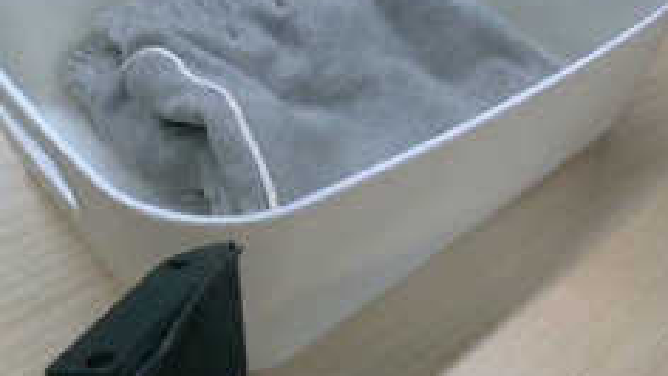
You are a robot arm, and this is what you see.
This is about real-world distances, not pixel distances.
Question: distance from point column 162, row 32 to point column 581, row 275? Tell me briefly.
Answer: They're about 0.197 metres apart.

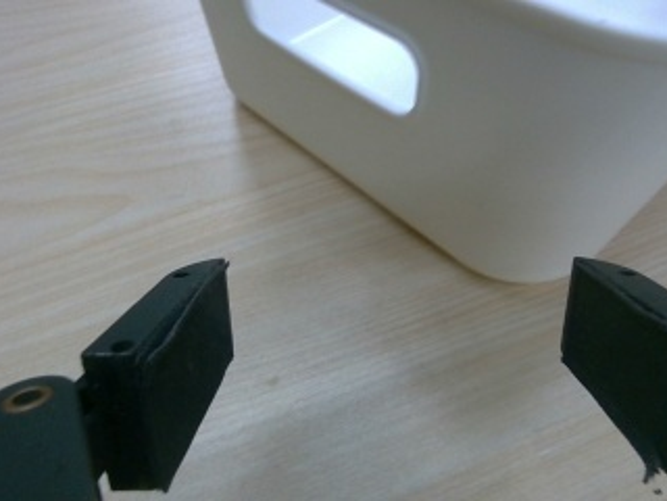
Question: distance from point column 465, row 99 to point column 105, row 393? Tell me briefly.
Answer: They're about 0.099 metres apart.

